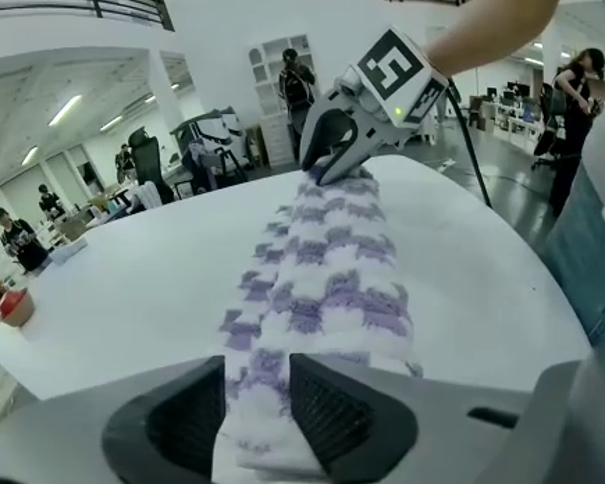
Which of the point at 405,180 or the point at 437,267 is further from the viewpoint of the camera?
the point at 405,180

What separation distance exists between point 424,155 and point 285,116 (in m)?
2.418

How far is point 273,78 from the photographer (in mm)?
3207

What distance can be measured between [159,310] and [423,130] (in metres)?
5.147

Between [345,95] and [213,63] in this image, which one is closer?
[345,95]

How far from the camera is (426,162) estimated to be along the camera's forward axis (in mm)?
3122

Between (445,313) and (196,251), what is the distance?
1.147ft

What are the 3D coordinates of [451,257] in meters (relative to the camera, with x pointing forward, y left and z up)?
(0.240, -0.182, -0.017)

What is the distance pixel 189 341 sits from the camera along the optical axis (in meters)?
0.186

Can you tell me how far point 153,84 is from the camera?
8.340ft

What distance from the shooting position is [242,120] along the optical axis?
374.7cm

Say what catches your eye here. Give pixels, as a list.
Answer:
- thick roll [323,274]

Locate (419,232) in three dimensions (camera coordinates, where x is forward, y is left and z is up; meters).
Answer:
(0.285, -0.162, 0.013)

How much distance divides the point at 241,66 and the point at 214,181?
2.508 metres

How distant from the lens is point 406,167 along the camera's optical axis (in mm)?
482

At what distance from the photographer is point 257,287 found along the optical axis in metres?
0.237

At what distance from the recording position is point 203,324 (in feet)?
0.665

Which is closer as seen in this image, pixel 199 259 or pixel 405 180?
pixel 199 259
